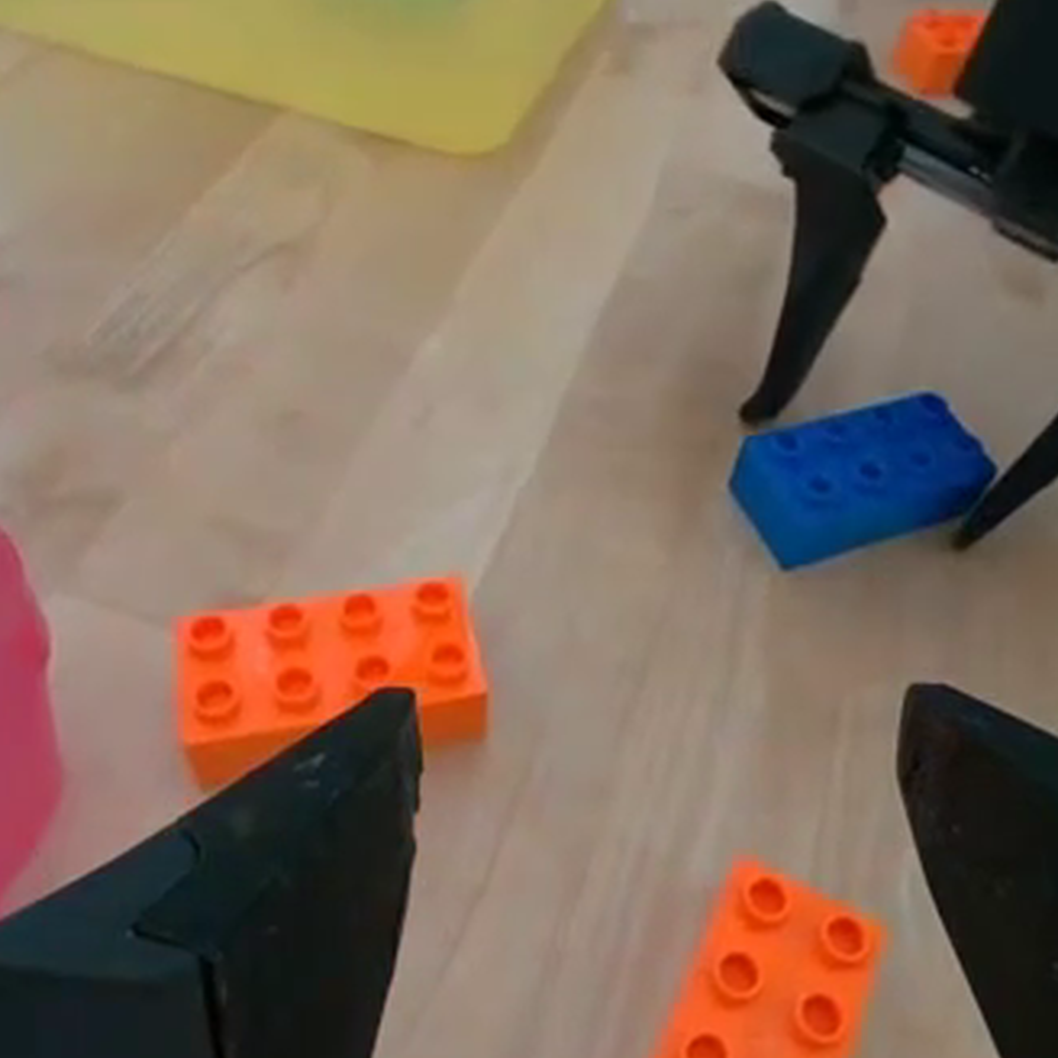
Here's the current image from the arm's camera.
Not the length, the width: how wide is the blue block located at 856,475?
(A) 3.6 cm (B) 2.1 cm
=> (A)
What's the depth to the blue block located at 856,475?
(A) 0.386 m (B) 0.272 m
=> (B)
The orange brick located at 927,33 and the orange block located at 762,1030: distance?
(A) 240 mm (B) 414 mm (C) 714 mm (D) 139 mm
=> (B)
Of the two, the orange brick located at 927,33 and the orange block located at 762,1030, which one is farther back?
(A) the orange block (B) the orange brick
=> (B)
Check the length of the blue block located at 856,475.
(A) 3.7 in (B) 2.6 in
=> (B)
